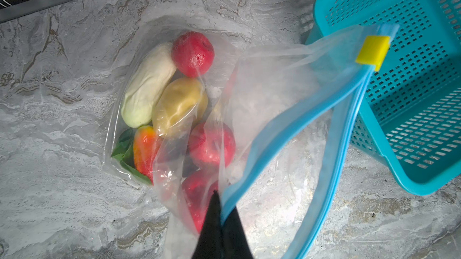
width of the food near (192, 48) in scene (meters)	0.059
